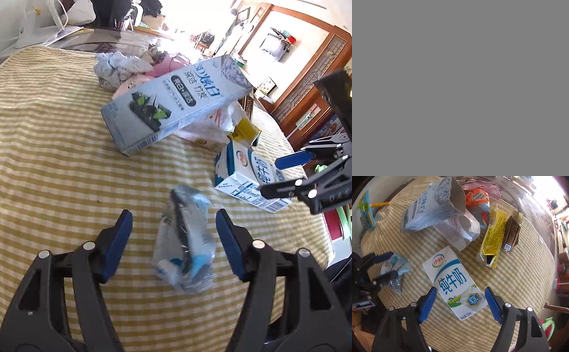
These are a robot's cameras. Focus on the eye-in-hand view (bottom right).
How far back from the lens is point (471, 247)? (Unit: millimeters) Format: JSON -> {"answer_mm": 155}
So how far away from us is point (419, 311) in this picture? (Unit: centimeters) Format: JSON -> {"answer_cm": 6.7}
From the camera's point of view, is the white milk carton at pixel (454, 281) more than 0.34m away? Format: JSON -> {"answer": false}
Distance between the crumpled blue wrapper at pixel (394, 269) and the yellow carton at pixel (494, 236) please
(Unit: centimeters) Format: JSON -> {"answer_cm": 19.3}
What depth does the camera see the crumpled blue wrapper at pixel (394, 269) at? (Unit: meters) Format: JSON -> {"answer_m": 0.121}
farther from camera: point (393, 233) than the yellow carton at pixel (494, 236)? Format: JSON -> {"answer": true}
